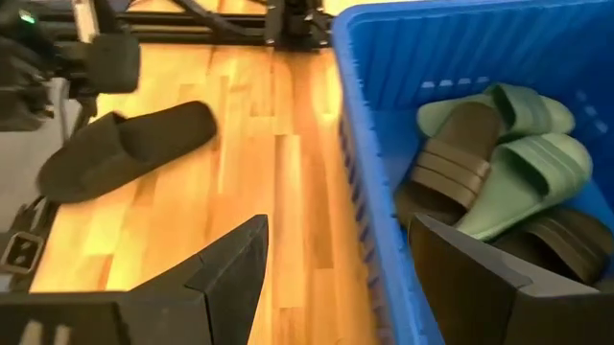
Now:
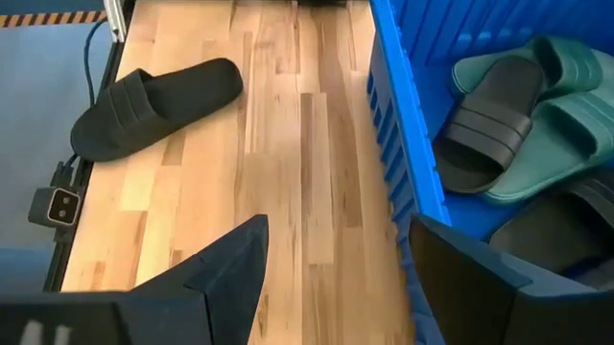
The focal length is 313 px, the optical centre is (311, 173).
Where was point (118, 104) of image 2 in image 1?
[89, 146]
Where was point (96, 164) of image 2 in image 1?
[62, 206]
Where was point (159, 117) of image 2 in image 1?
[131, 157]
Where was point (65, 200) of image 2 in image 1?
[25, 246]
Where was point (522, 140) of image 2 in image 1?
[482, 182]
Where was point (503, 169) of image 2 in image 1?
[466, 210]
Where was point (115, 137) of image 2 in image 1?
[84, 179]
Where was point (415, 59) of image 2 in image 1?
[383, 104]
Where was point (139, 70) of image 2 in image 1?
[113, 112]
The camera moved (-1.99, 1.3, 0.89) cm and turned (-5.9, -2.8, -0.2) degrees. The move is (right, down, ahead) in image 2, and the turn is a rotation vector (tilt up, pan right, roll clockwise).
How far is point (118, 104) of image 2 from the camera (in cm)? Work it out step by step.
Same point in image 1: (89, 146)
Lens distortion: small
Corrected for the turn = (89, 146) rotated by (5.9, 2.8, 0.2) degrees = (108, 114)
Shift in x = 108 − 118 = -10 px
Pixels from centre = 108 − 311 = -203 px
Depth = (focal length × move right − pixels from centre × move ahead) ÷ shift = (313 × (-1.99) − (-203) × 0.89) ÷ (-10) = (-622.87 − (-180.67)) ÷ (-10) = -442.2 ÷ (-10) = 44.2 cm
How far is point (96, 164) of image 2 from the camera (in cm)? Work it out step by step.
Same point in image 1: (62, 206)
Lens distortion: small
Corrected for the turn = (62, 206) rotated by (5.9, 2.8, 0.2) degrees = (87, 172)
Shift in x = 87 − 96 = -9 px, too small to triangulate
Depth by eye ≈ 47.6 cm
